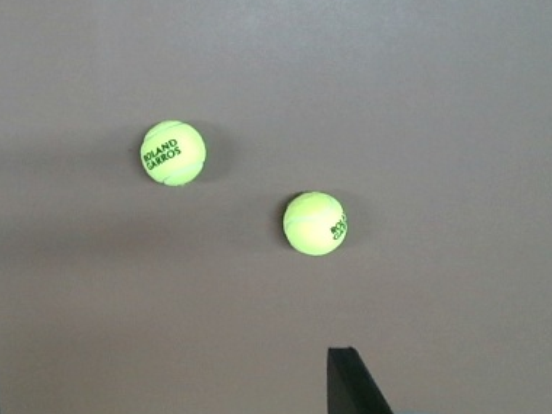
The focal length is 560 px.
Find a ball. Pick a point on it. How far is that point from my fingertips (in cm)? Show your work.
Where the fingertips would meet: at (162, 359), depth ≈ 16.4 cm
Ball: at (172, 148), depth ≈ 58.5 cm
Ahead = object depth - fingertip depth = 58.5 - 16.4 = 42.1 cm
Right of the fingertips ≈ -1.8 cm
Down from the fingertips ≈ -6.6 cm
Straight-line distance = sqrt(ahead^2 + right^2 + down^2) = sqrt(42.1^2 + (-1.8)^2 + (-6.6)^2) = 42.7 cm
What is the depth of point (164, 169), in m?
0.590
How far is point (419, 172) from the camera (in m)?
0.635
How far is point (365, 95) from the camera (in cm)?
62.0
